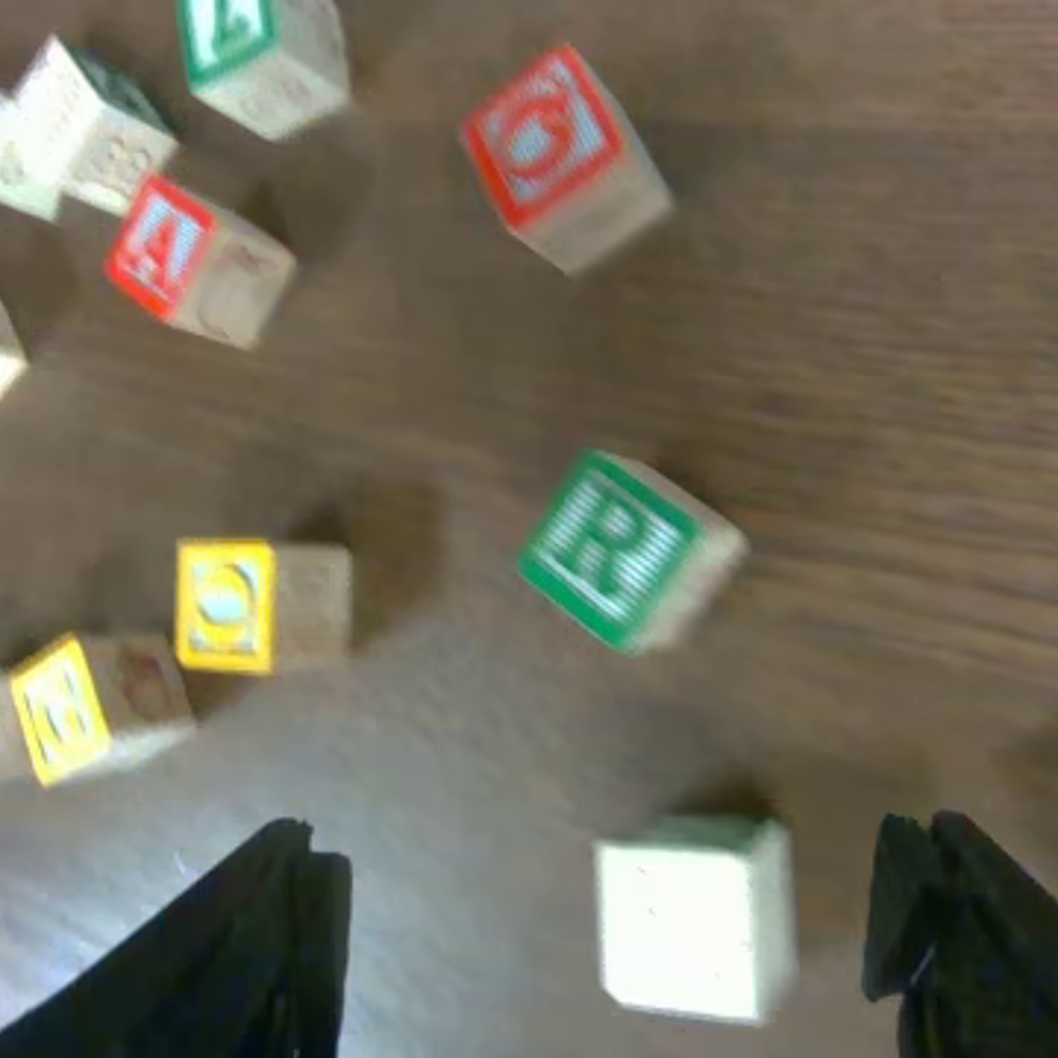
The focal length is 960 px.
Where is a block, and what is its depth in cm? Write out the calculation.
Position in the image: (553, 145)
Opposite edges: (508, 85), (617, 249)
Apparent size = √((617 − 508)² + (249 − 85)²) = 197 px
Actual size ≈ 4.4 cm
Depth = focal length × actual size ÷ apparent size = 960 × 4.4 ÷ 197 = 21.4 cm
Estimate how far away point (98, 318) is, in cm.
30.4
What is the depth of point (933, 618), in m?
0.194
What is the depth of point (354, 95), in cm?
26.6
